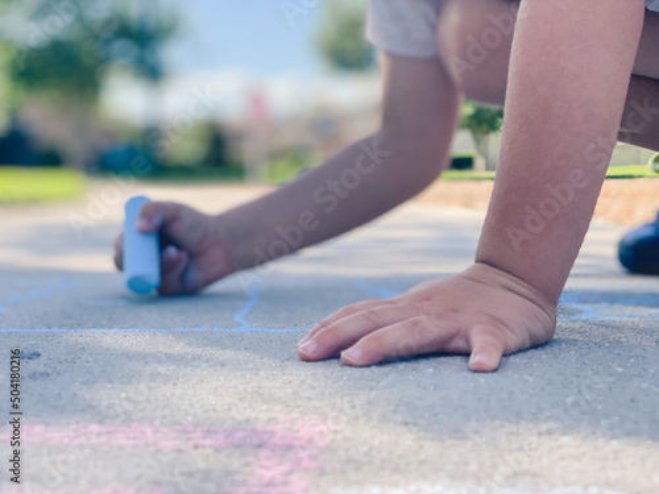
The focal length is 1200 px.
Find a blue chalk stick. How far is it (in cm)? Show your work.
Location: (140, 252)
Opposite edges: (133, 198), (145, 293)
Size in pixels = √((145 − 133)² + (293 − 198)²) = 96 px
Physical size ≈ 9.5 cm
Distance = focal length × physical size ÷ size in pixels = 1200 × 9.5 ÷ 96 = 118.8 cm
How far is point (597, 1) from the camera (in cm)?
87.1
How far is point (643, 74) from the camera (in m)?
1.000
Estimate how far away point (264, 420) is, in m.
0.771
